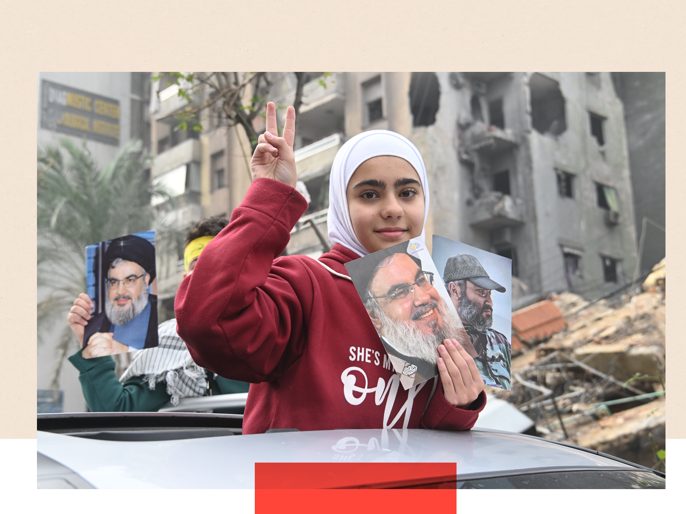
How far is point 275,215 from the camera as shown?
58.6 inches

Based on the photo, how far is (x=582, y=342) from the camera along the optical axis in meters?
12.7

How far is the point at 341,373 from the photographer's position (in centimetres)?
155

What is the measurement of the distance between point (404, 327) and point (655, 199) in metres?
15.3

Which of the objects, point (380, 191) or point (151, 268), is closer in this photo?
point (380, 191)

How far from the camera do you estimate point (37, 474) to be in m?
1.07

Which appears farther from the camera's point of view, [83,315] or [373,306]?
[83,315]

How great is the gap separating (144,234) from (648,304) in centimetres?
1232

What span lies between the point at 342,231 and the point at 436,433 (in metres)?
0.60

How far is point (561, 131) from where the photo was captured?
16.1 metres

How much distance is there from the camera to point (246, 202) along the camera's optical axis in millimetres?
1506

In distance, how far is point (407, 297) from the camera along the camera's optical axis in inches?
60.9

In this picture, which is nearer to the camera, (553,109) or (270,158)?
(270,158)

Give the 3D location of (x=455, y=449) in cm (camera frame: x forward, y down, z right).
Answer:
(133, 39, 23)

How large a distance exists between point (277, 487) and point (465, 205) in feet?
49.9

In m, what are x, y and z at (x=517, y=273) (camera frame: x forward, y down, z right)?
(15.34, 0.39, 4.04)

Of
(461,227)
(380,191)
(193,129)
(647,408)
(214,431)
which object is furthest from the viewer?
(461,227)

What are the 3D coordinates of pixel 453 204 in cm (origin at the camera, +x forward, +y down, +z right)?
(1571, -123, 262)

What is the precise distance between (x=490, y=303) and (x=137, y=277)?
1597 mm

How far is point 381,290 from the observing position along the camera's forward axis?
5.04 feet

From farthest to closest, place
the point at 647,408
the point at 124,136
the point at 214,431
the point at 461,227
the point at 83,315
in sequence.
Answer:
the point at 124,136 > the point at 461,227 > the point at 647,408 > the point at 83,315 > the point at 214,431

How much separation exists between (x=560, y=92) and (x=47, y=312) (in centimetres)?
1416

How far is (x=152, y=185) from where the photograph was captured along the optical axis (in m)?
18.9
